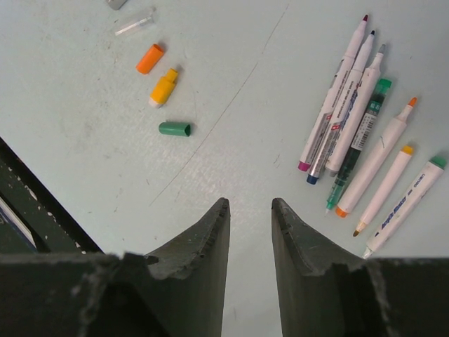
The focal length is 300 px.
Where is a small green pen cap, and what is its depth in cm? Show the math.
Pixel: (170, 128)
Edge pixels: (158, 126), (190, 130)
Size in pixels = sqrt((190 - 158)^2 + (130 - 126)^2) = 32 px
Real size ≈ 3.2 cm
Distance = focal length * real size / size in pixels = 300 * 3.2 / 32 = 30.0 cm
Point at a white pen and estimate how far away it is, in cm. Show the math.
Pixel: (342, 109)
Edge pixels: (311, 183), (374, 31)
Size in pixels = sqrt((374 - 311)^2 + (183 - 31)^2) = 165 px
Real size ≈ 13.1 cm
Distance = focal length * real size / size in pixels = 300 * 13.1 / 165 = 23.8 cm
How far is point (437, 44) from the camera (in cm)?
22.7
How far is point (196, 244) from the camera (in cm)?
8.8
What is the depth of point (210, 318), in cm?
8.6
